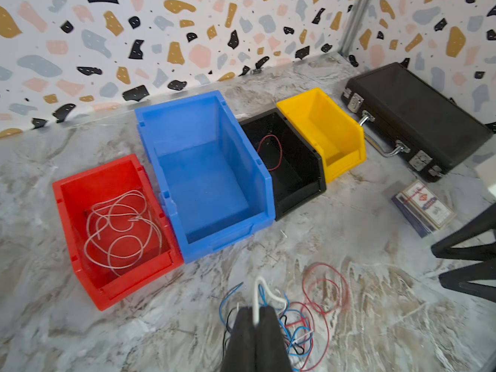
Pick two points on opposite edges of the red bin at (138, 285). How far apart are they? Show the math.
True span ~ 18.4 cm
Edges: (91, 169), (138, 289)
Apparent span = sqrt((138 - 91)**2 + (289 - 169)**2) = 129 px
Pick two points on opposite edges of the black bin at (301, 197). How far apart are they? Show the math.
True span ~ 18.5 cm
Edges: (269, 110), (304, 203)
Apparent span = sqrt((304 - 269)**2 + (203 - 110)**2) = 99 px
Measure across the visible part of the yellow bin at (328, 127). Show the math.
True span ~ 18.6 cm
Edges: (304, 92), (352, 168)
Apparent span = sqrt((352 - 304)**2 + (168 - 92)**2) = 90 px
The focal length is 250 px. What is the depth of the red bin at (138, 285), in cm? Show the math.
Distance from the camera = focal length * true span / apparent span = 250 * 18.4 / 129 = 35.7 cm
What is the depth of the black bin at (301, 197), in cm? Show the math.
Distance from the camera = focal length * true span / apparent span = 250 * 18.5 / 99 = 46.7 cm
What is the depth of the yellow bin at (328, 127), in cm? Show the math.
Distance from the camera = focal length * true span / apparent span = 250 * 18.6 / 90 = 51.7 cm
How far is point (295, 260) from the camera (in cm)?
42.6
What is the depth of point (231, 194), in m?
0.477
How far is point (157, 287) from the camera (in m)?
0.379
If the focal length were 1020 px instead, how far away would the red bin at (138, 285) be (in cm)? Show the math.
Distance from the camera = focal length * true span / apparent span = 1020 * 18.4 / 129 = 145.5 cm
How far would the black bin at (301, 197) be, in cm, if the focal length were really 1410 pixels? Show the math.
Distance from the camera = focal length * true span / apparent span = 1410 * 18.5 / 99 = 263.5 cm
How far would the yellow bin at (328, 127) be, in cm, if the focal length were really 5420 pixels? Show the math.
Distance from the camera = focal length * true span / apparent span = 5420 * 18.6 / 90 = 1120.1 cm
